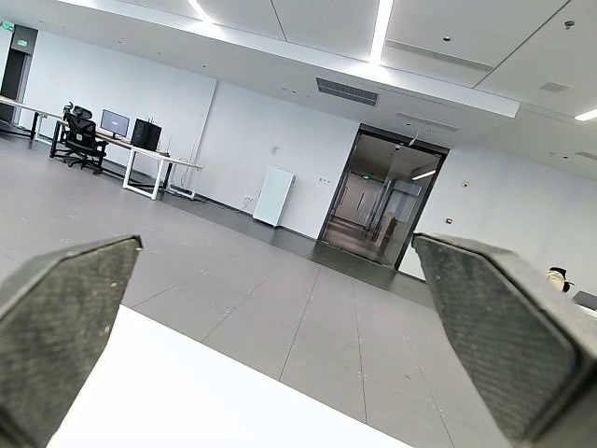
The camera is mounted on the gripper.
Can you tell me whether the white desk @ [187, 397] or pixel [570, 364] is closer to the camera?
Comparing how far the white desk @ [187, 397] and pixel [570, 364] are from the camera, the nearer is pixel [570, 364].
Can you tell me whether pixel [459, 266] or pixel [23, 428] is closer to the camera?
Comparing how far pixel [459, 266] and pixel [23, 428] are from the camera, the nearer is pixel [23, 428].
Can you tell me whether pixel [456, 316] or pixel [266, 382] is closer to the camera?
Comparing how far pixel [456, 316] and pixel [266, 382] are from the camera, the nearer is pixel [456, 316].
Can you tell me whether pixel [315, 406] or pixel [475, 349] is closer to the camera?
Comparing how far pixel [315, 406] and pixel [475, 349] are from the camera, the nearer is pixel [475, 349].
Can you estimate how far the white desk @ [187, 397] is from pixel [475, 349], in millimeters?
The 3D distance between pixel [475, 349] and the white desk @ [187, 397] comes to 402mm.
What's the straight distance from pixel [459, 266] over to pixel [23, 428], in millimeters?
Pixel [459, 266] and pixel [23, 428] are 99mm apart.
